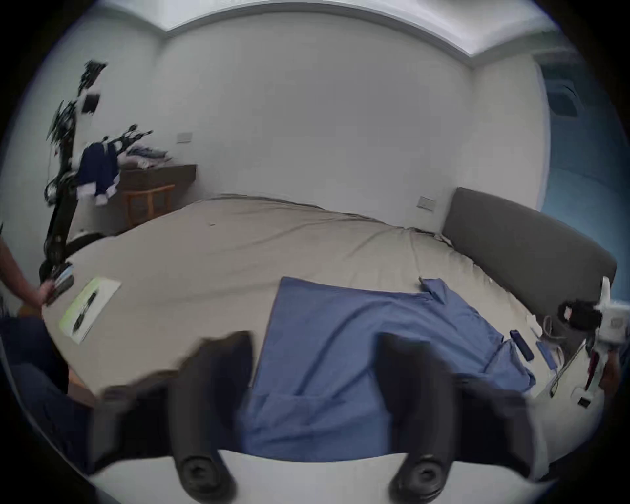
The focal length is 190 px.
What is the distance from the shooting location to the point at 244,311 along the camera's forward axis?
1.167 ft

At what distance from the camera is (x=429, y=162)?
124.4cm

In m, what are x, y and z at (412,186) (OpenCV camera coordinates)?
(0.805, -0.551, 1.346)

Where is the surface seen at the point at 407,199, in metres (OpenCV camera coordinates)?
(0.771, -0.444, 1.399)

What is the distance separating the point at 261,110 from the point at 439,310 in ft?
5.363

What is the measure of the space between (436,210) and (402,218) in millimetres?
353

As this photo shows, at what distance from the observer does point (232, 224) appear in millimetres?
784

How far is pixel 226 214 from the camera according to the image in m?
0.908

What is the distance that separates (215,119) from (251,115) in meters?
0.325

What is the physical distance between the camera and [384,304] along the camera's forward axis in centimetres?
46.1

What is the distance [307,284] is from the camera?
1.608ft

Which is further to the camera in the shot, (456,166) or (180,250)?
(456,166)

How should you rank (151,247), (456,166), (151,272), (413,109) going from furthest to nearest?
(456,166)
(413,109)
(151,247)
(151,272)

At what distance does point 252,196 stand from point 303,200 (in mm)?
416

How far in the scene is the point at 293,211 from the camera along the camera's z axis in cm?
118.0

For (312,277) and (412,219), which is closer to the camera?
(312,277)

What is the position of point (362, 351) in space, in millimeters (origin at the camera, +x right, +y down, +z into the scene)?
(90, 188, 316)

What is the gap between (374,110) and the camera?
1107 millimetres

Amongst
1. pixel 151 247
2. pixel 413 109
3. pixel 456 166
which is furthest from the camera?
pixel 456 166

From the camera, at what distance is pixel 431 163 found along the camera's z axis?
1.245 meters

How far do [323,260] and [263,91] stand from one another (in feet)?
4.628

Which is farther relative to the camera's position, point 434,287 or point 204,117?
point 204,117

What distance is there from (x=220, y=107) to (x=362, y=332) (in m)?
1.773
